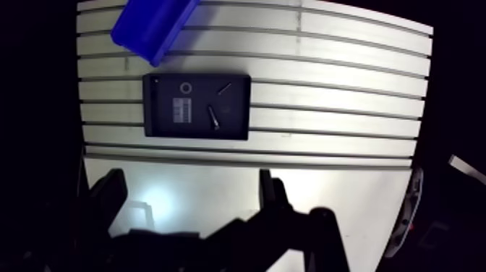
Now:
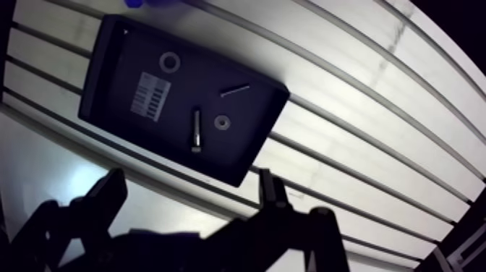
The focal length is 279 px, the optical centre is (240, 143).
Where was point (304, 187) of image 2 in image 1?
[289, 129]
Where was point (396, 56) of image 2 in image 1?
[303, 30]
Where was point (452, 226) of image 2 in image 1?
[419, 122]
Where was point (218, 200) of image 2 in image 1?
[242, 158]
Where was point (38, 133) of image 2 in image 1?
[120, 160]
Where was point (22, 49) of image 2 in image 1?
[92, 114]
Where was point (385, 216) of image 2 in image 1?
[356, 130]
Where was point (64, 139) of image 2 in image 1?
[138, 158]
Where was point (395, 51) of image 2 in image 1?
[301, 28]
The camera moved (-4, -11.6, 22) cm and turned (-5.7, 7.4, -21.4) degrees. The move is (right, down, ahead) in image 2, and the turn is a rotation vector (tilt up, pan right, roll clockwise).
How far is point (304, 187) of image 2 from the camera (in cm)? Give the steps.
Same point in image 1: (289, 129)
Lens distortion: small
Corrected for the turn = (289, 129) rotated by (5.7, -7.4, 21.4) degrees = (260, 114)
Shift in y = 114 - 187 = -73 px
Pixels from centre = 114 - 143 = -29 px
Depth = (focal length * move down - pixels from centre * move ahead) / shift = (279 * (-11.6) - (-29) * 22) / (-73) = (-3236.4 - (-638)) / (-73) = -2598.4 / (-73) = 35.6 cm
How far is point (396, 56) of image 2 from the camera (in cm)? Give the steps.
Same point in image 1: (303, 30)
Lens distortion: too large to triangulate
Depth: about 27.3 cm
